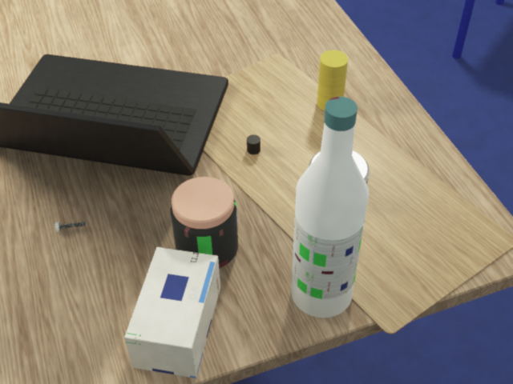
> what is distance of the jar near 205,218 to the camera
82.9 cm
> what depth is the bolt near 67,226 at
94.1 cm
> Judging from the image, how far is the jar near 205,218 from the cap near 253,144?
22.6 cm
